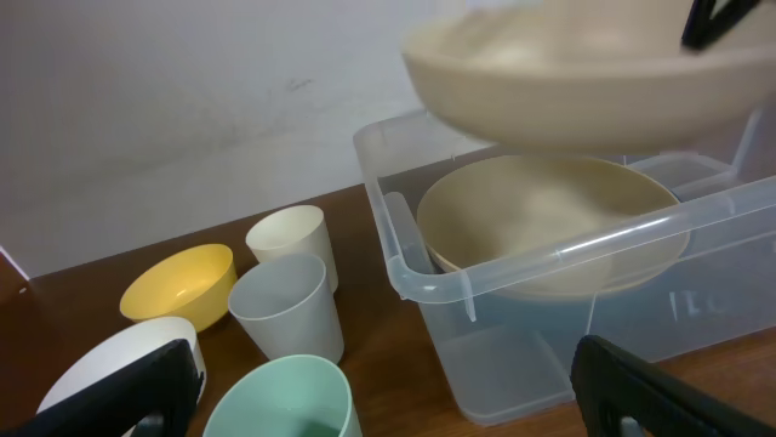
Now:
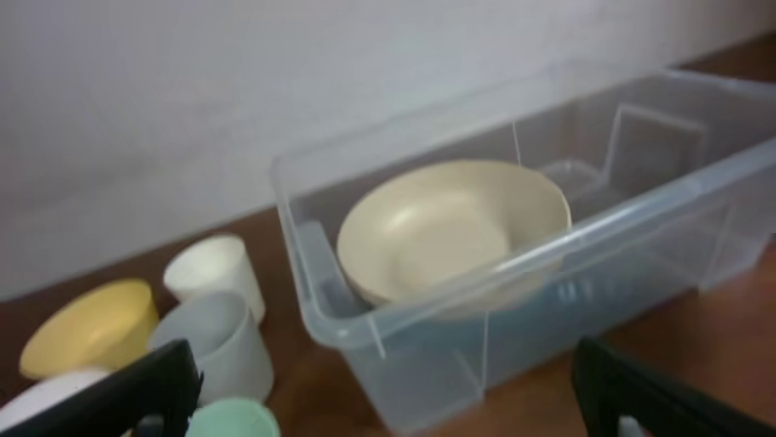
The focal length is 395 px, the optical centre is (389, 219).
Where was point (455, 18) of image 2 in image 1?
out of view
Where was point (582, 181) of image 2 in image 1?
[702, 174]
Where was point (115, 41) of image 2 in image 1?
[221, 19]
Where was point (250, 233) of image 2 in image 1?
[329, 210]
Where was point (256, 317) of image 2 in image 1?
[331, 285]
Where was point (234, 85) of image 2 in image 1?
[324, 63]
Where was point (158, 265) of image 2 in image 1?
[241, 234]
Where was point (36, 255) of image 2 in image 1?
[141, 216]
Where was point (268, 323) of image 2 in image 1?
[341, 295]
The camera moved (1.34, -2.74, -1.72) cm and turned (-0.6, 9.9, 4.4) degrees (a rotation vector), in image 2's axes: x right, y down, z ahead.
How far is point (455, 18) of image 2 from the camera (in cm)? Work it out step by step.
Same point in image 1: out of view, so can't triangulate
Estimated depth ≈ 58.8 cm
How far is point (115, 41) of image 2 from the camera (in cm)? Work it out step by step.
Same point in image 1: (221, 19)
Lens distortion: small
Without the rotation = (221, 19) rotated by (0.6, -9.9, -4.4) degrees = (114, 11)
Disparity in y = 11 − 41 = -30 px
Pixels from centre = 11 − 219 = -208 px
Depth = (focal length × move down − pixels from centre × move ahead) / disparity = (395 × (-2.74) − (-208) × (-1.72)) / (-30) = (-1082.3 − 357.76) / (-30) = -1440.06 / (-30) = 48.0 cm
